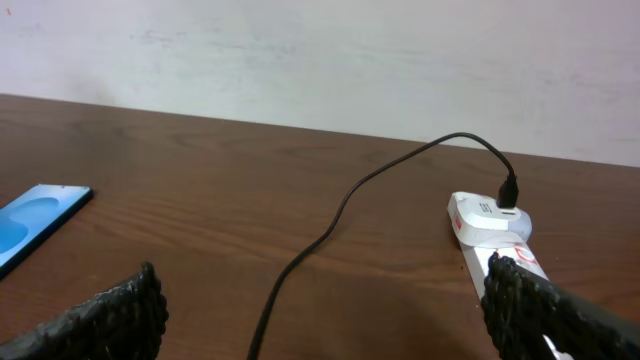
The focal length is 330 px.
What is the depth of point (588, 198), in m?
0.460
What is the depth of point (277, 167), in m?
0.489
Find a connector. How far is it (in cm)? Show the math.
Pixel: (507, 195)
Edges: (504, 208), (513, 175)
Span in pixels = √((513 − 504)² + (208 − 175)²) = 34 px
Real span ≈ 3.4 cm
Depth = focal length × real span ÷ span in pixels = 330 × 3.4 ÷ 34 = 33.0 cm
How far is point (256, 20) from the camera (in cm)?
54.5
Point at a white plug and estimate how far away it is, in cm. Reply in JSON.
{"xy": [490, 226], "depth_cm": 31.0}
